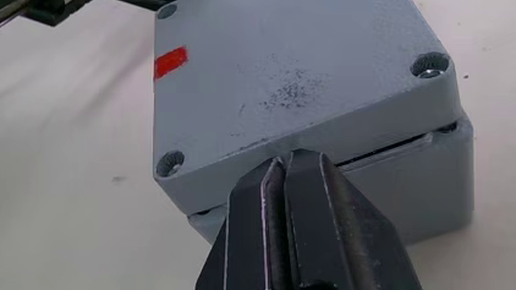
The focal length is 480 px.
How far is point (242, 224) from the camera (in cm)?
7.5
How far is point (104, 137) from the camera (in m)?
0.212
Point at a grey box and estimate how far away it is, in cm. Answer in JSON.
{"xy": [308, 50], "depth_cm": 11.4}
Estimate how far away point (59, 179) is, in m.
0.204
